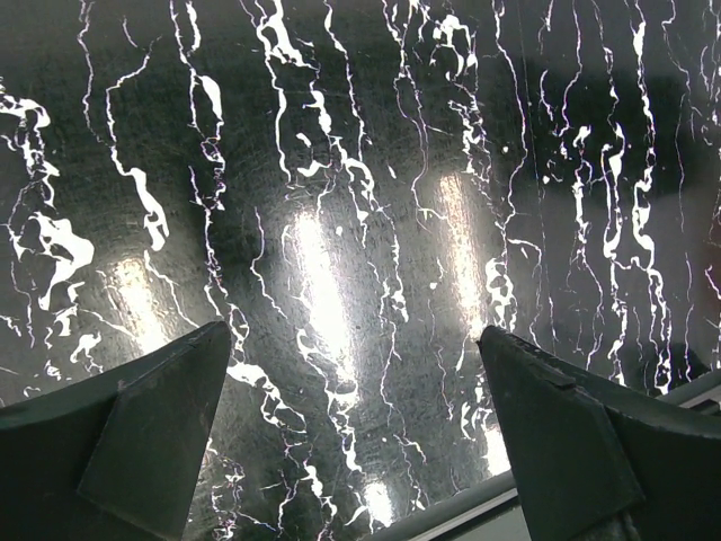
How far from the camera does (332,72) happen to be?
303 millimetres

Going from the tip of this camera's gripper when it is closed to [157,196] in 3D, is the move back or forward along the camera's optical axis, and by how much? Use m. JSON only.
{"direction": "forward", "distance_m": 0.129}

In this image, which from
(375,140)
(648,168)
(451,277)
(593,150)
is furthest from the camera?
(648,168)

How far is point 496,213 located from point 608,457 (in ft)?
0.99

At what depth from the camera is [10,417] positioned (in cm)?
6.6

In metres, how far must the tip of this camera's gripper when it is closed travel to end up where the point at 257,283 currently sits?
0.17

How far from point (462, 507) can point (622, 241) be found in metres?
0.29

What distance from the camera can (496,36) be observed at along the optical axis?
0.34 m

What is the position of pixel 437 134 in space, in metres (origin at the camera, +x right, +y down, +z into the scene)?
(0.058, -0.107, 0.336)

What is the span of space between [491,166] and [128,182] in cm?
26.6

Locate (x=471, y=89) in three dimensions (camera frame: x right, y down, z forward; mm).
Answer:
(85, -144, 340)

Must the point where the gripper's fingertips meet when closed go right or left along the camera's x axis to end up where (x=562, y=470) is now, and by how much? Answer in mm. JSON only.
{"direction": "right", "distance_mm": 47}

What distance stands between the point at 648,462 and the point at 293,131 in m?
0.28

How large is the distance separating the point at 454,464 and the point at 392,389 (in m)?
0.10

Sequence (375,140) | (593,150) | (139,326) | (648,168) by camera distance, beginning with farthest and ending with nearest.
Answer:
(648,168)
(593,150)
(375,140)
(139,326)

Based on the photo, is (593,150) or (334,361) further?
(593,150)

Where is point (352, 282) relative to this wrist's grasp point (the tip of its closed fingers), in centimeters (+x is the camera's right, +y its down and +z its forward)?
(-0.6, -1.4, 18.2)

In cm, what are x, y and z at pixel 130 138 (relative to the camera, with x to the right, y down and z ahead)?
(-14.3, -8.4, 26.9)

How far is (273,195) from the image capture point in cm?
30.2

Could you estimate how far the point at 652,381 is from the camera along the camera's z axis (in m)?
0.46

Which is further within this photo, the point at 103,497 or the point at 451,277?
the point at 451,277

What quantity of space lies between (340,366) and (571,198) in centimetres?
25.0

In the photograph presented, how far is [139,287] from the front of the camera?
28.3 cm

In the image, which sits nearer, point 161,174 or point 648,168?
point 161,174

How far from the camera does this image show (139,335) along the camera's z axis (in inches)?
11.30

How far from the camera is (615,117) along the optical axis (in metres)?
0.39

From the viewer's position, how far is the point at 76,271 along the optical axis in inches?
10.61
